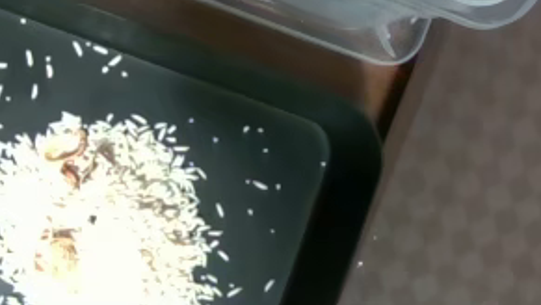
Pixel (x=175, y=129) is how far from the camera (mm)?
About 266 millimetres.
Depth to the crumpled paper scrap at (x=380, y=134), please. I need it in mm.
The camera can't see the crumpled paper scrap from here.
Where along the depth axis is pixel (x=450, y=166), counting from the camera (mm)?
About 293 millimetres.
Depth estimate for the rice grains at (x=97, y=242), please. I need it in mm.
About 257 millimetres.
